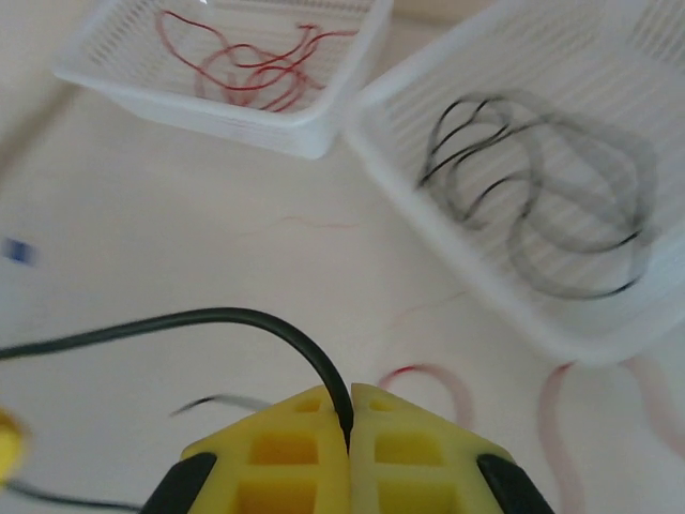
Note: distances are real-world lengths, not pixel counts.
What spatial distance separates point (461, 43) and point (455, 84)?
36mm

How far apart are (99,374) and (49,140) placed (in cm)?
35.6

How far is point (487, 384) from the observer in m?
0.33

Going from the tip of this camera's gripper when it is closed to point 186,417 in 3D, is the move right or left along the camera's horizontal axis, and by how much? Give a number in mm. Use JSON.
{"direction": "left", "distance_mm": 136}

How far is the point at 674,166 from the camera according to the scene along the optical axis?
1.196 feet

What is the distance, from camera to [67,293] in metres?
0.45

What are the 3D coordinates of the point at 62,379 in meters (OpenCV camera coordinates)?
(-0.271, 0.120, 0.407)

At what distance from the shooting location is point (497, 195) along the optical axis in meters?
0.39

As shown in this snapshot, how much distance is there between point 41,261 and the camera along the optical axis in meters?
0.48

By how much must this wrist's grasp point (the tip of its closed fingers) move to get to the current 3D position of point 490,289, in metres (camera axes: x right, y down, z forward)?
(0.090, -0.014, 0.162)

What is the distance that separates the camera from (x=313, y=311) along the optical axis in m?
0.38

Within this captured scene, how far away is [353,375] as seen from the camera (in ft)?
1.16

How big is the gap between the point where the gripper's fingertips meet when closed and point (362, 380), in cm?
26.5

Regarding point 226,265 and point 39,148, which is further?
point 39,148

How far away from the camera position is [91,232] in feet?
1.57

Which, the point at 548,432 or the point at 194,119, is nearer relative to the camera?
the point at 548,432

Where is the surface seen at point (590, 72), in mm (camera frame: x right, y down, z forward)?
(255, -188, 425)

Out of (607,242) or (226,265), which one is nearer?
(607,242)

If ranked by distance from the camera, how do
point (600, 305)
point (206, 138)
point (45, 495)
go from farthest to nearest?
point (206, 138) > point (45, 495) > point (600, 305)

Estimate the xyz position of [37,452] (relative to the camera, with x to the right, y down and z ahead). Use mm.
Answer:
(-276, 178, 380)

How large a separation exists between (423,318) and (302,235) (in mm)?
145

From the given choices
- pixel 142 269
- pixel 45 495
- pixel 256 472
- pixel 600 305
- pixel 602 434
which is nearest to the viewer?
pixel 256 472

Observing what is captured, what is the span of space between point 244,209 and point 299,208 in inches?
2.41

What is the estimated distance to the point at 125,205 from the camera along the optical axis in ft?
1.60

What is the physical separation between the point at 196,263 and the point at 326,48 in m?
0.31

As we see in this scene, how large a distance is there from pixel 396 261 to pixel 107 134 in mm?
424

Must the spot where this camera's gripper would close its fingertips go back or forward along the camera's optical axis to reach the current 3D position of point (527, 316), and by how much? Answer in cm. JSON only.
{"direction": "forward", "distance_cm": 15.0}
